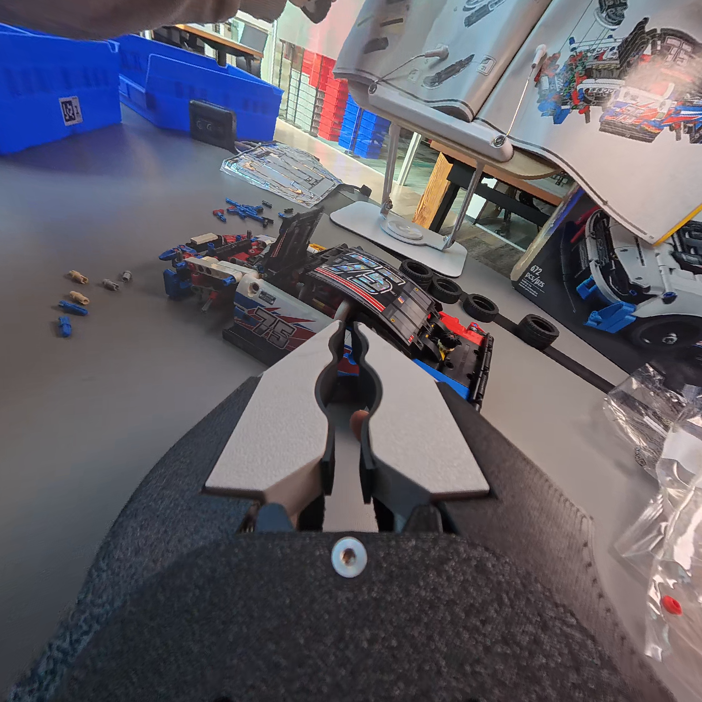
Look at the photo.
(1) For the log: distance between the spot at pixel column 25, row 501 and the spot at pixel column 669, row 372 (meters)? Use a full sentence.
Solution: Measured point to point, the spot at pixel column 25, row 501 and the spot at pixel column 669, row 372 are 0.558 m apart.
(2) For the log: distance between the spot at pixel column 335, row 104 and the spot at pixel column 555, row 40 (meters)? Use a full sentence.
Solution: Measured point to point, the spot at pixel column 335, row 104 and the spot at pixel column 555, row 40 are 5.159 m apart.
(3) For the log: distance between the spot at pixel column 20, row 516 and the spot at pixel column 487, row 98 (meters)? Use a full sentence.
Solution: Measured point to point, the spot at pixel column 20, row 516 and the spot at pixel column 487, row 98 are 0.509 m apart.
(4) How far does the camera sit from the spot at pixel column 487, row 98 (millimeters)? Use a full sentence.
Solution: The spot at pixel column 487, row 98 appears at a camera distance of 335 mm.
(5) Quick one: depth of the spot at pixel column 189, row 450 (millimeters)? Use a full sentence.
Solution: Relative to the camera, the spot at pixel column 189, row 450 sits at a depth of 72 mm.
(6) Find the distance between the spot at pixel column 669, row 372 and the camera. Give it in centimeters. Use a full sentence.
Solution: Relative to the camera, the spot at pixel column 669, row 372 sits at a depth of 34.4 cm.
